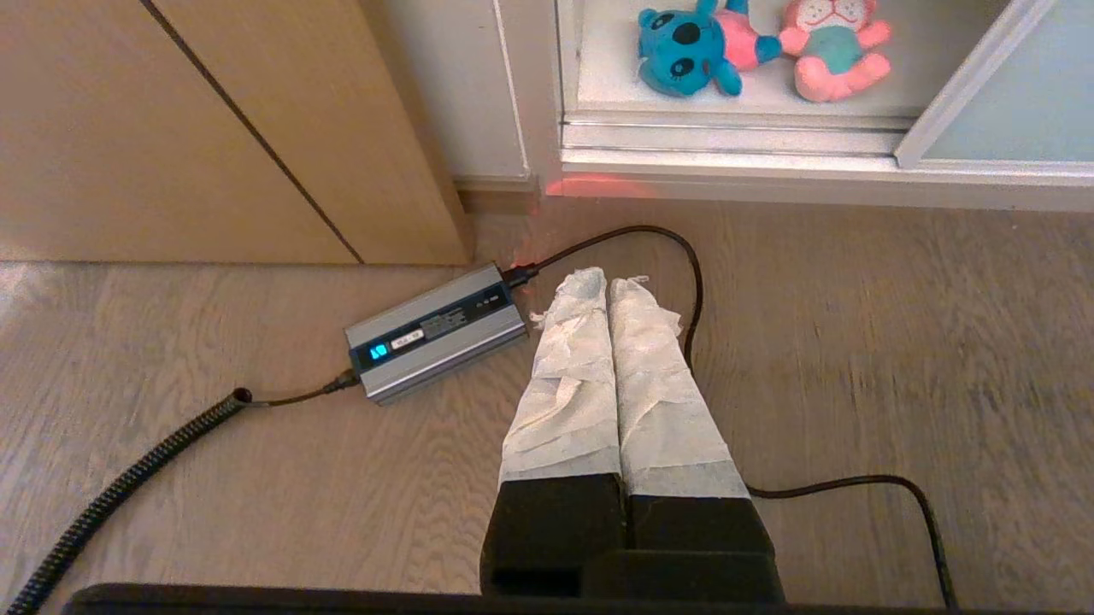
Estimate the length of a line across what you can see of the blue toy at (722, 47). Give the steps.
Actual span ≈ 20.0 cm
Edges: (638, 49), (781, 46)
Apparent span = √((781 - 638)² + (49 - 46)²) = 143 px
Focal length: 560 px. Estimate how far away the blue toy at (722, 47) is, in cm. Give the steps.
Distance = focal length × actual span / apparent span = 560 × 20.0 / 143 = 78.3 cm
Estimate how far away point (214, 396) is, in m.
0.793
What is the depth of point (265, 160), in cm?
59.9
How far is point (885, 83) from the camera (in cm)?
81.1
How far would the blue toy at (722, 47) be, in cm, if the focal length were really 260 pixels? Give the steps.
Distance = focal length × actual span / apparent span = 260 × 20.0 / 143 = 36.4 cm
